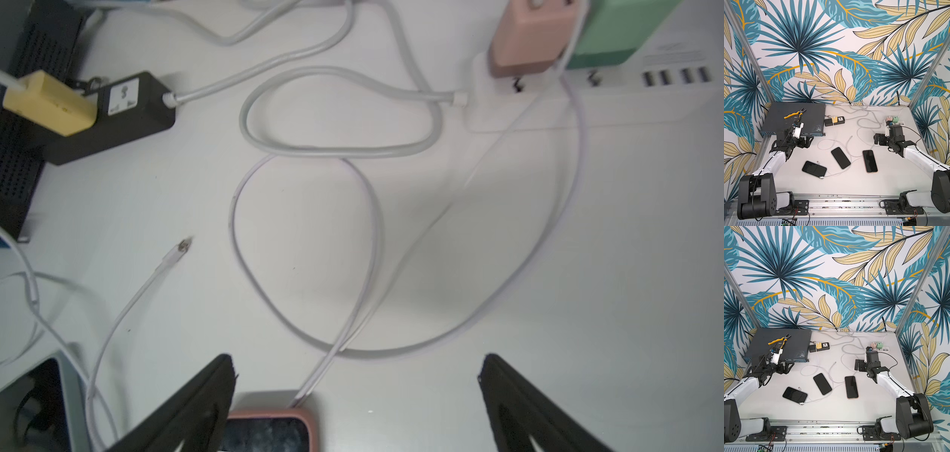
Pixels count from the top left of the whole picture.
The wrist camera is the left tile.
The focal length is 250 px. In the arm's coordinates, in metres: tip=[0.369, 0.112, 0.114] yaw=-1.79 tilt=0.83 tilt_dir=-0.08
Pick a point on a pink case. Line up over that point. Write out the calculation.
Pink case: at (269, 414)
Spot straight below the gripper: (377, 345)
Gap right in the image ≈ -0.074 m
Gap up in the image ≈ -0.040 m
Image right, in the arm's axes = (cos(yaw), sin(yaw)) = (cos(-1.79), sin(-1.79)) = (-0.217, -0.976)
Image up, in the arm's axes = (-sin(yaw), cos(yaw)) = (0.976, -0.217)
Move = gap right · image right + gap up · image up = -0.074 · (-0.217, -0.976) + (-0.040) · (0.976, -0.217) = (-0.023, 0.081) m
New position = tip + move = (0.369, 0.112) + (-0.023, 0.081) = (0.346, 0.193) m
Distance to move = √((-0.023)² + 0.081²) = 0.084 m
Already lined up (within 0.02 m)? 0.084 ≥ 0.02, so no
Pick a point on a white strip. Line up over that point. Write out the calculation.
White strip: at (625, 97)
Spot straight below the gripper: (377, 345)
Gap right in the image ≈ 0.184 m
Gap up in the image ≈ 0.158 m
Image right, in the arm's axes = (cos(yaw), sin(yaw)) = (cos(-1.79), sin(-1.79)) = (-0.217, -0.976)
Image up, in the arm's axes = (-sin(yaw), cos(yaw)) = (0.976, -0.217)
Move = gap right · image right + gap up · image up = 0.184 · (-0.217, -0.976) + 0.158 · (0.976, -0.217) = (0.114, -0.214) m
New position = tip + move = (0.369, 0.112) + (0.114, -0.214) = (0.483, -0.102) m
Distance to move = √(0.114² + (-0.214)²) = 0.242 m
Already lined up (within 0.02 m)? 0.242 ≥ 0.02, so no
